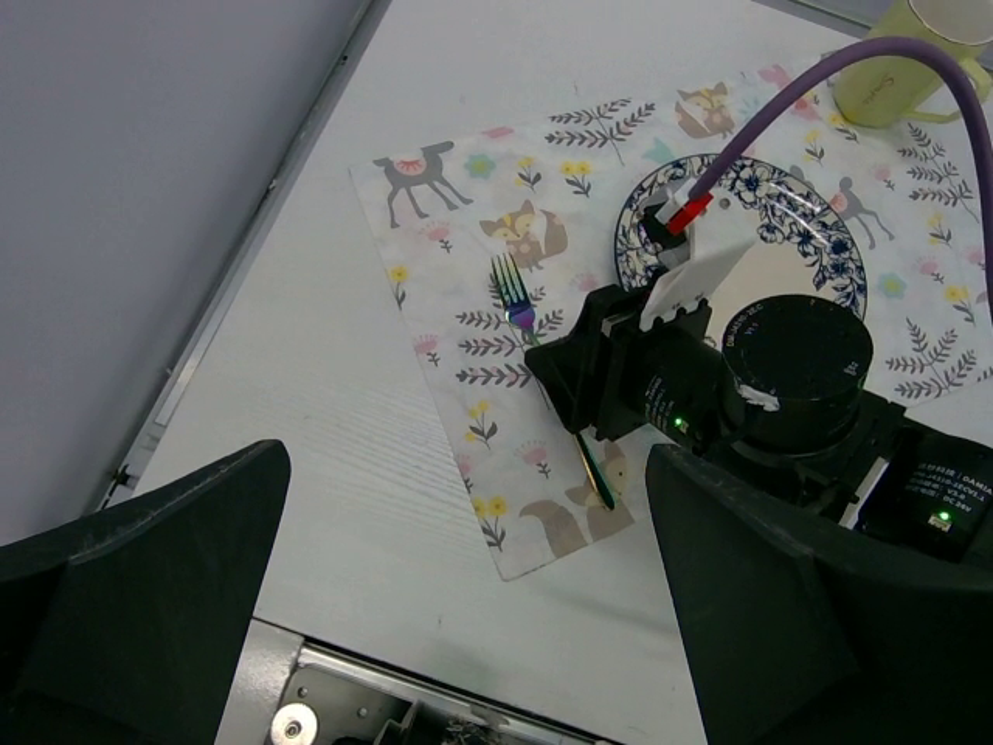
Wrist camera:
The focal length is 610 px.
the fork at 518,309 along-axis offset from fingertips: 265 millimeters
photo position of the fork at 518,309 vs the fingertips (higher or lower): higher
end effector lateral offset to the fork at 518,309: 27 millimeters right
